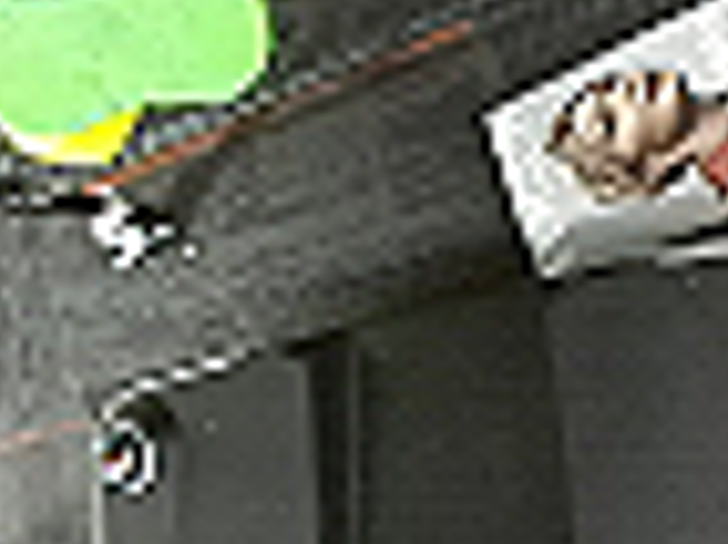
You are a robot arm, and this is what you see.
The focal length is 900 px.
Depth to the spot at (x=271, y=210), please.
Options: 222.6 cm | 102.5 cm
102.5 cm
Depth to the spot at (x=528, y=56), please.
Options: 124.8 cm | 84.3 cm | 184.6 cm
84.3 cm
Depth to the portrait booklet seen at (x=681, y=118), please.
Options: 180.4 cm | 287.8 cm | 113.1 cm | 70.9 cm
70.9 cm
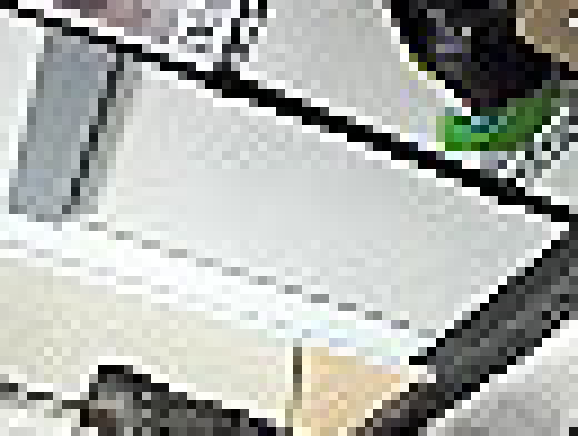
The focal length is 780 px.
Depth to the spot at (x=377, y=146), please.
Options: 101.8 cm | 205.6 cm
101.8 cm
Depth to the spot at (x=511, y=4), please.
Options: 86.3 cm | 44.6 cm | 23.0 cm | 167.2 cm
86.3 cm
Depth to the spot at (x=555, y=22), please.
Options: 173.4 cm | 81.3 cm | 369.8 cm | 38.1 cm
81.3 cm
